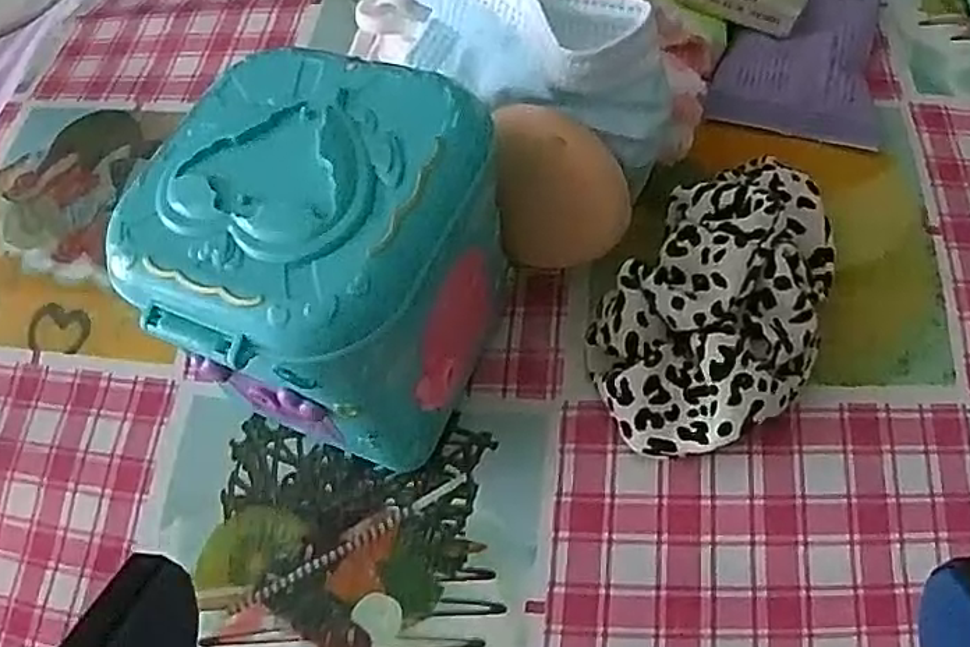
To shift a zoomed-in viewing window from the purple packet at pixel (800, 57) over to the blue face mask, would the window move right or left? Left
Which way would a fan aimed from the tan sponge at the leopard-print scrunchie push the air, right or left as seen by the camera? Right
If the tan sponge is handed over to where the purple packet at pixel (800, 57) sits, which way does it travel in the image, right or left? Right
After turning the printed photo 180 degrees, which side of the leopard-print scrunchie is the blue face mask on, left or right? Right
